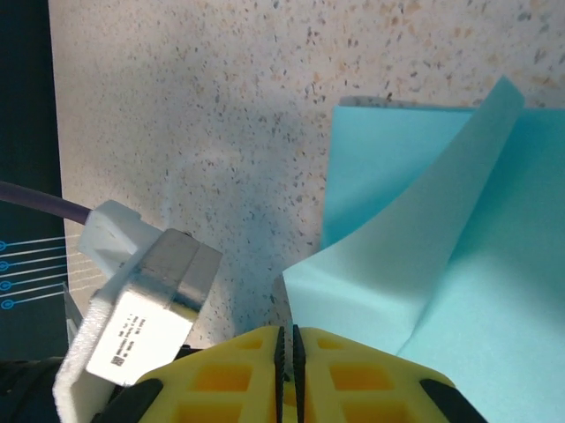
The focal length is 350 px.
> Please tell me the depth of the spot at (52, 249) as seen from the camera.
around 61 cm
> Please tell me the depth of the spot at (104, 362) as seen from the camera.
around 11 cm
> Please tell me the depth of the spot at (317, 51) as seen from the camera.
around 14 cm
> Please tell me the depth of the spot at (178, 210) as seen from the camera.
around 25 cm
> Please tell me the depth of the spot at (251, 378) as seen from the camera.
around 6 cm
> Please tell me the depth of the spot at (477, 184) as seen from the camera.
around 10 cm
